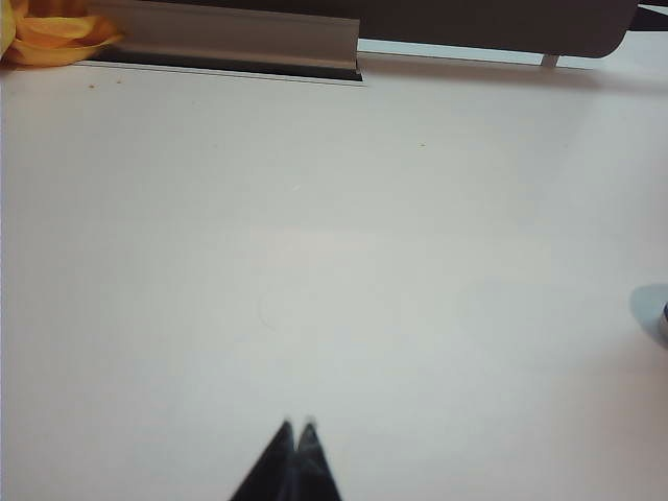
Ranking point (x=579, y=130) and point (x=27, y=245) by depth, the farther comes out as point (x=579, y=130).
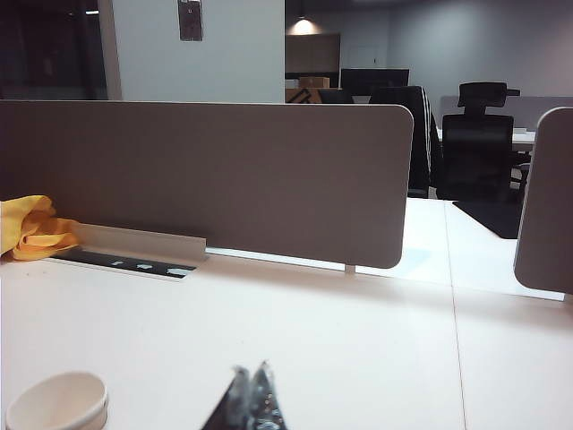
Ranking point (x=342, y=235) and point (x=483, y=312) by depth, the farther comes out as point (x=342, y=235).
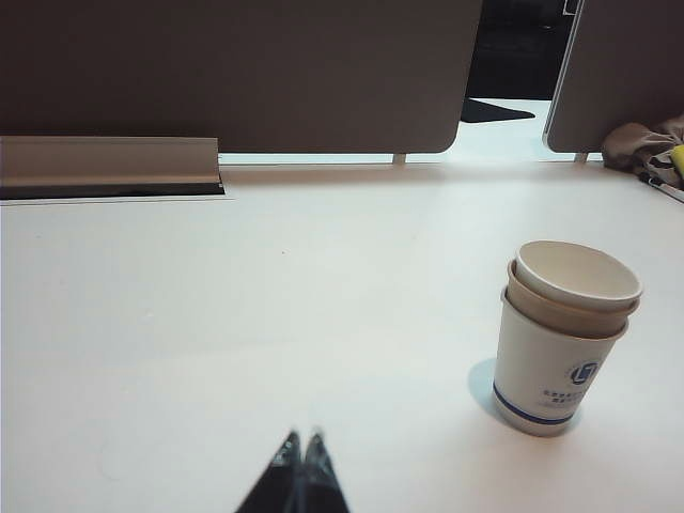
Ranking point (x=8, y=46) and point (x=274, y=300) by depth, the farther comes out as point (x=8, y=46).
